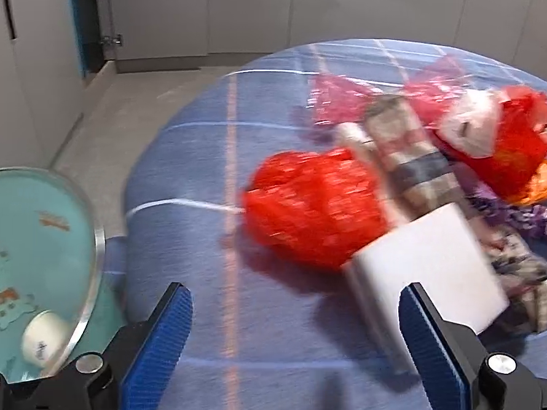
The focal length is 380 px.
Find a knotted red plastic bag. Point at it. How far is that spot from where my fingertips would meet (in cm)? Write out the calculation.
Where the fingertips would meet: at (294, 293), depth ≈ 13.1 cm
Knotted red plastic bag: at (313, 207), depth ≈ 16.6 cm
Forward = object depth - fingertip depth = 16.6 - 13.1 = 3.5 cm
Right of the fingertips ≈ 0.8 cm
Down from the fingertips ≈ -2.9 cm
Distance = √(forward² + right² + down²) = √(3.5² + 0.8² + (-2.9)²) = 4.6 cm
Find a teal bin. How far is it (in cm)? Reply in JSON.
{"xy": [9, 246], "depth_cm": 28.2}
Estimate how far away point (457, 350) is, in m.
0.079
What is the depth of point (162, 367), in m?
0.088
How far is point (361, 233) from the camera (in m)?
0.160
